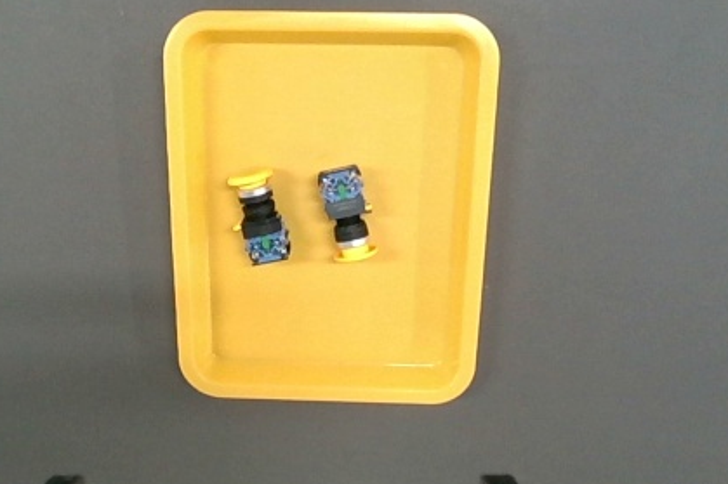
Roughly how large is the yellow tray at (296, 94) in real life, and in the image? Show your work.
True span ≈ 33.2 cm
Edges: (326, 400), (331, 15)
Apparent span = sqrt((331 - 326)^2 + (400 - 15)^2) = 385 px
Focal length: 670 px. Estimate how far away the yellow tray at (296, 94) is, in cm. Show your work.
Depth = focal length * true span / apparent span = 670 * 33.2 / 385 = 57.8 cm
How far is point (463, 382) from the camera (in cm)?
60.6
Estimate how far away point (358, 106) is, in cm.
56.5
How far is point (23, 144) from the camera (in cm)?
59.1
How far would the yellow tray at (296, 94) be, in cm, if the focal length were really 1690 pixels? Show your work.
Depth = focal length * true span / apparent span = 1690 * 33.2 / 385 = 145.7 cm
